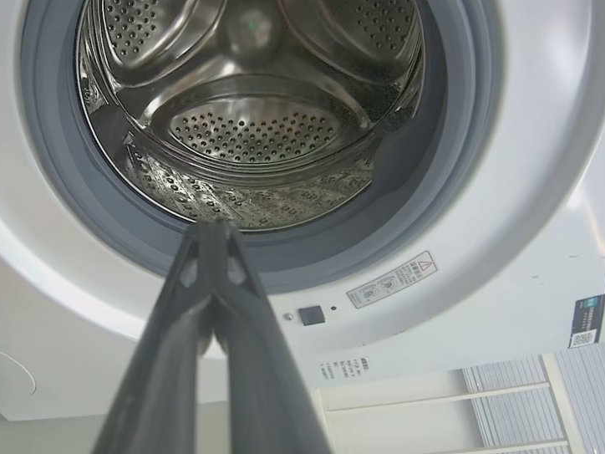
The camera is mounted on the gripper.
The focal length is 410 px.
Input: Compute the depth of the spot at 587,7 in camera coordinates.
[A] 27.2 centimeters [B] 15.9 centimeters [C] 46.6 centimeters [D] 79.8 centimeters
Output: A
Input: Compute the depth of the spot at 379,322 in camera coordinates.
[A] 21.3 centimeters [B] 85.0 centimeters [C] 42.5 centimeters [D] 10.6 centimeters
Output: C
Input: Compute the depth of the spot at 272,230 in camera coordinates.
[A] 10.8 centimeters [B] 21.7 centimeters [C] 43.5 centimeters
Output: C
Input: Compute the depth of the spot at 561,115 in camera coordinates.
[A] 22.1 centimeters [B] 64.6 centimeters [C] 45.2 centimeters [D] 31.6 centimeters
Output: D
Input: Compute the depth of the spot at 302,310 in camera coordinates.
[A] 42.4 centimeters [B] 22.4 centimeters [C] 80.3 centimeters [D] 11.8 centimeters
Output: A
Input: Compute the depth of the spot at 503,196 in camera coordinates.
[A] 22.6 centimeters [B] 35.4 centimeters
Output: B
